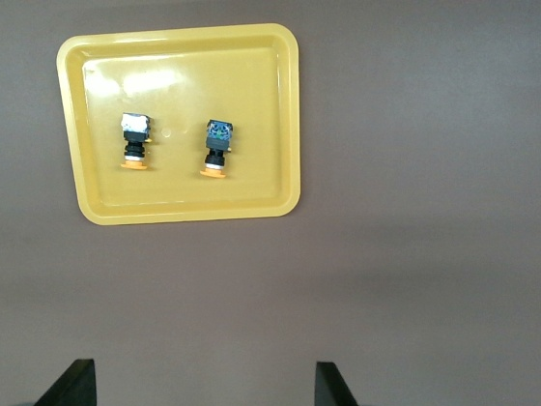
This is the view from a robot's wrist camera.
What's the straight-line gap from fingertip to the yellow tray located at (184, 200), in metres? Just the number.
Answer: 0.446
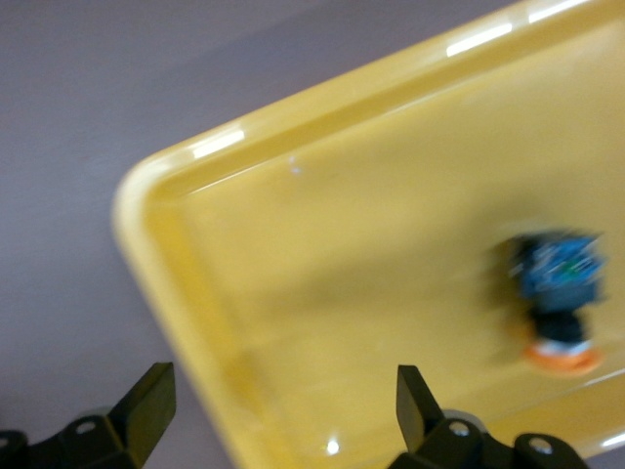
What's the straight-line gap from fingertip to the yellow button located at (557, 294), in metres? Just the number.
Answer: 0.158
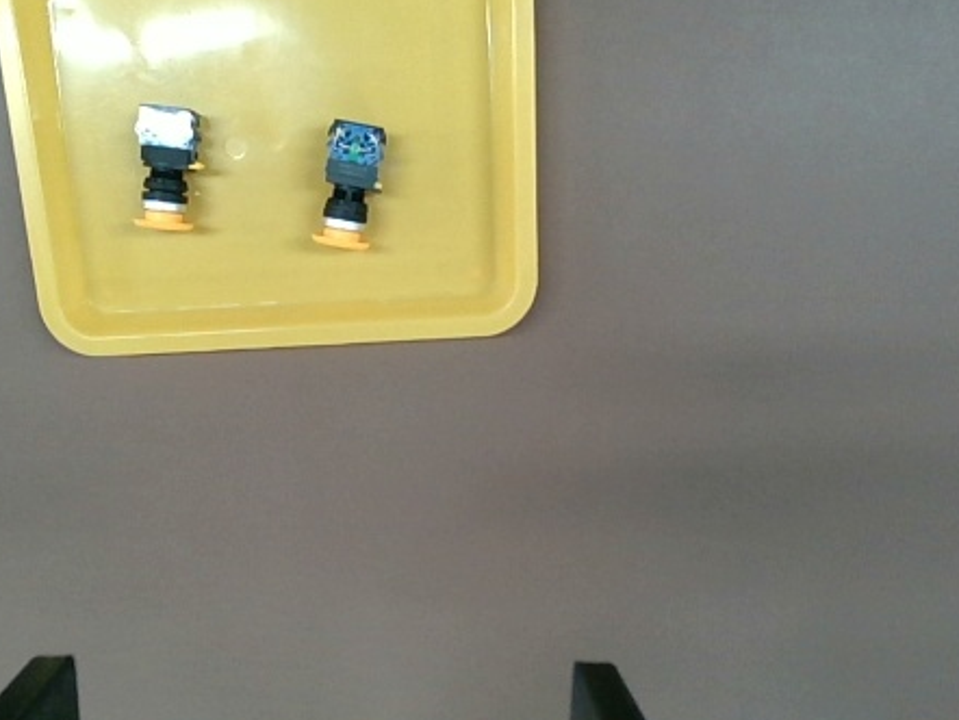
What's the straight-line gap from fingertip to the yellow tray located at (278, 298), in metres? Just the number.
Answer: 0.446
